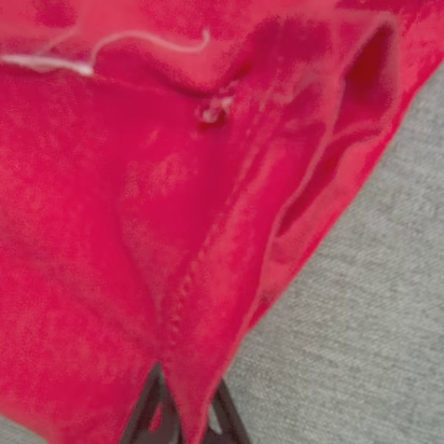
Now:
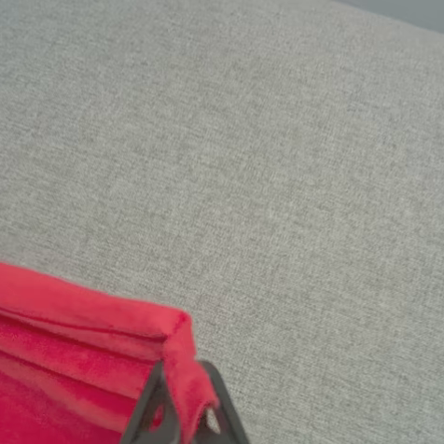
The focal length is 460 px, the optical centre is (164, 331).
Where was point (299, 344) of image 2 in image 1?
out of view
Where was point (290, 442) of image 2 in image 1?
out of view
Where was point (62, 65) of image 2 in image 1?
out of view
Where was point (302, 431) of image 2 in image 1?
out of view
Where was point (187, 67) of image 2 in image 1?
out of view
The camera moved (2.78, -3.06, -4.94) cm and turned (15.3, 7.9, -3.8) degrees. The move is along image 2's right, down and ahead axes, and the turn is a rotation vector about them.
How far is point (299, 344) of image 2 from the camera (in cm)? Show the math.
In image 1: out of view, so can't triangulate
Estimated depth: about 18.9 cm
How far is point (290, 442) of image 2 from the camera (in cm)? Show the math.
In image 1: out of view, so can't triangulate
Estimated depth: about 17.5 cm
